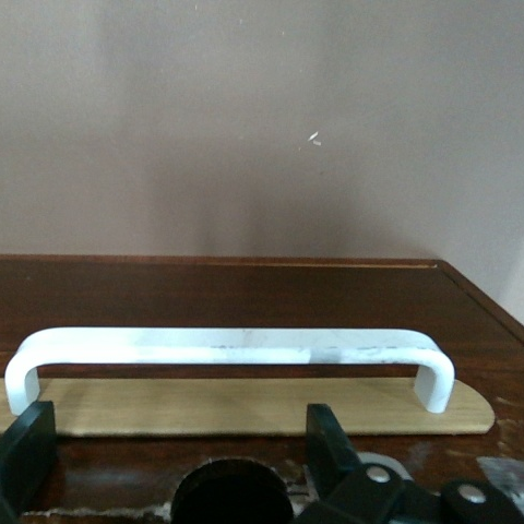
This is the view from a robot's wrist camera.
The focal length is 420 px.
the white U-shaped bar handle in-plane TCP correction: 4 cm left, 3 cm up
measured depth of the white U-shaped bar handle: 15 cm
